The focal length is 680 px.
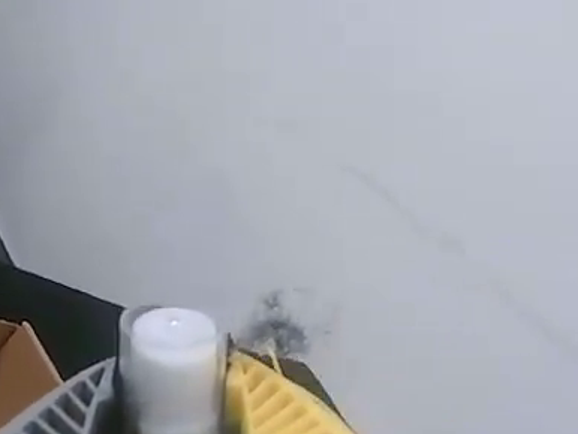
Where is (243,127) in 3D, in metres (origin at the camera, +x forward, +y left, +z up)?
(0.939, 0.063, 0.122)

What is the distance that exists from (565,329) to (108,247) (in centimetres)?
68.0

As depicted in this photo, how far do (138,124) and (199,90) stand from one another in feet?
0.449

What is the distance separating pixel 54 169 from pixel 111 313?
705 mm

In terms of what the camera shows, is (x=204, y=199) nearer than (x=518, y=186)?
No

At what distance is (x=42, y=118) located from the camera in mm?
1247

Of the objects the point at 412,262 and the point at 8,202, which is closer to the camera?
the point at 412,262

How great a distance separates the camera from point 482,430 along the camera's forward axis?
684 mm

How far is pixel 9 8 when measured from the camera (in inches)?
53.50

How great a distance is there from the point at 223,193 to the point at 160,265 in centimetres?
15.0

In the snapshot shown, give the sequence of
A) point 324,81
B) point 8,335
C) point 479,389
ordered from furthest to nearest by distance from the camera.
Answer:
point 324,81
point 479,389
point 8,335

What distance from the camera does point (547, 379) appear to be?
26.06 inches

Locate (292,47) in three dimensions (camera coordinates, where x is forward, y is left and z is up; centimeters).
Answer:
(91.6, -0.4, 22.4)

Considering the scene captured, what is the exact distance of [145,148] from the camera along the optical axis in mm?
1056

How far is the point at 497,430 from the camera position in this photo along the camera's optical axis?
67.6 centimetres

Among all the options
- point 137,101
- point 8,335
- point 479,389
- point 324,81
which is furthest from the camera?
point 137,101

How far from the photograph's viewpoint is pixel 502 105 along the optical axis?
0.735 meters

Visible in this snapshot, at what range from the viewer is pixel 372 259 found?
0.784 metres

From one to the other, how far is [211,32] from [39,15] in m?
0.483

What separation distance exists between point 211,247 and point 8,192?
0.559m

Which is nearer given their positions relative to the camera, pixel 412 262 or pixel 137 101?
pixel 412 262

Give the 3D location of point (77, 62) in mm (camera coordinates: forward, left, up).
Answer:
(1213, 383, 281)

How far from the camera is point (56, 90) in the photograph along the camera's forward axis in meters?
1.235
